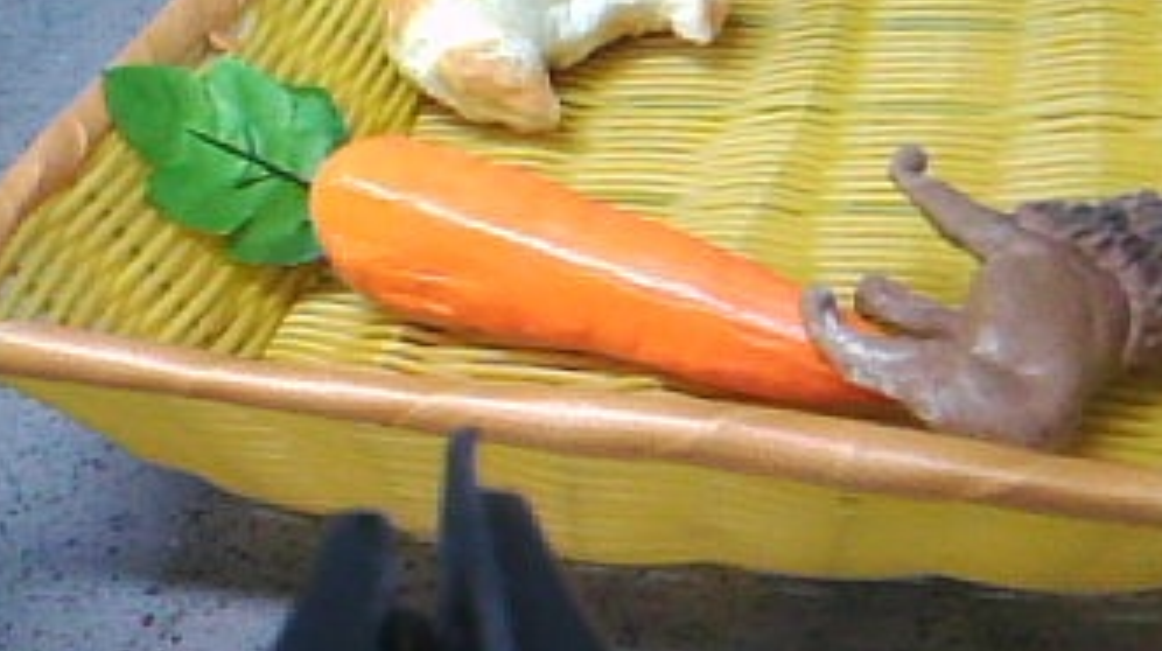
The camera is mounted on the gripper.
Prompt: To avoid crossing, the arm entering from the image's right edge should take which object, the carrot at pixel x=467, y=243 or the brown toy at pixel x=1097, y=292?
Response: the brown toy

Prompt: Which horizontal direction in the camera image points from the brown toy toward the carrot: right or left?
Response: left

